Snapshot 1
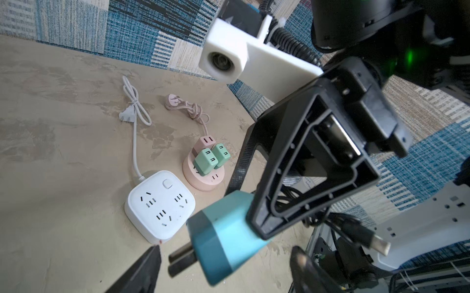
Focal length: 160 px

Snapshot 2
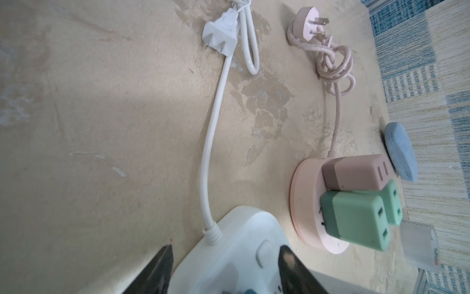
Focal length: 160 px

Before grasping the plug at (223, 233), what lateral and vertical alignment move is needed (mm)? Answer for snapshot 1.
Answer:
Correction is 0 mm left and 10 mm up.
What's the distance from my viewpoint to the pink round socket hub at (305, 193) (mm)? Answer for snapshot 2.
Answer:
The depth is 177 mm.
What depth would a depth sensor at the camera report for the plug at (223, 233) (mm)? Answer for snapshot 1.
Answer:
Depth: 84 mm.
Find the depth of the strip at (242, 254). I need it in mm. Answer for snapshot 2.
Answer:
112 mm or so.
